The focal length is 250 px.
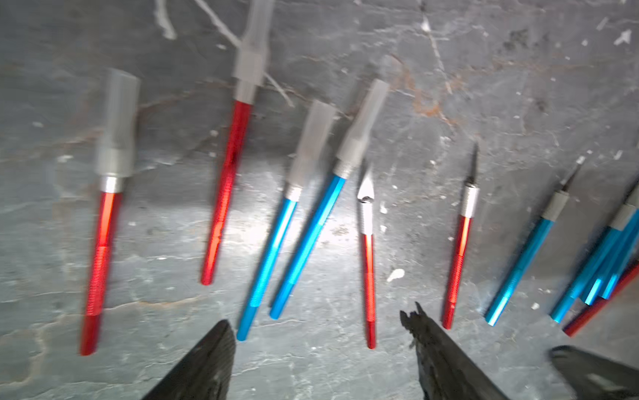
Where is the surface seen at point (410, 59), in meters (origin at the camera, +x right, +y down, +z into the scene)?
(0.046, -0.067, 0.124)

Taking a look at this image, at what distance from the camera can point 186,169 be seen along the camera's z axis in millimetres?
122

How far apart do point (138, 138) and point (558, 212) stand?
0.871 ft

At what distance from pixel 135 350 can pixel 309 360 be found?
0.363ft

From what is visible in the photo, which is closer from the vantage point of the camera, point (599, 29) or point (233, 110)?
point (233, 110)

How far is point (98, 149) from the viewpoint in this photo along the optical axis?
0.367 ft

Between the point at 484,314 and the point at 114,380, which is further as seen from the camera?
the point at 484,314

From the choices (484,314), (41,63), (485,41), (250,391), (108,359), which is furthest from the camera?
(484,314)

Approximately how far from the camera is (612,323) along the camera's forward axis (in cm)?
26.9

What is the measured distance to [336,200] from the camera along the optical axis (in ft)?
0.473

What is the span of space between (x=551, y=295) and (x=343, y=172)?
0.780 feet

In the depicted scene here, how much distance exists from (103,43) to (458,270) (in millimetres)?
226

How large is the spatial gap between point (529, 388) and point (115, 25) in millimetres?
450

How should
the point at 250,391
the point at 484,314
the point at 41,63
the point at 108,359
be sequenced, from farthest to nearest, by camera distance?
the point at 484,314 → the point at 250,391 → the point at 108,359 → the point at 41,63

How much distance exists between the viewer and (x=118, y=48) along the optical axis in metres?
0.101

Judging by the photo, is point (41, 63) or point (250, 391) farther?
point (250, 391)

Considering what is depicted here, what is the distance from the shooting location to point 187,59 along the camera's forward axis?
106 mm

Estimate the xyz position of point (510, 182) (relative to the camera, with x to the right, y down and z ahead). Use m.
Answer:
(0.130, -0.011, 0.166)

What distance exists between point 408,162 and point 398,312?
0.357 feet

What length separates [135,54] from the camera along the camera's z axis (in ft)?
0.336

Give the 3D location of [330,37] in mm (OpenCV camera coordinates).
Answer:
(5, -70, 114)

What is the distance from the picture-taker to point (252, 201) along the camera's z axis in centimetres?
13.4

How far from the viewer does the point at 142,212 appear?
0.125 metres
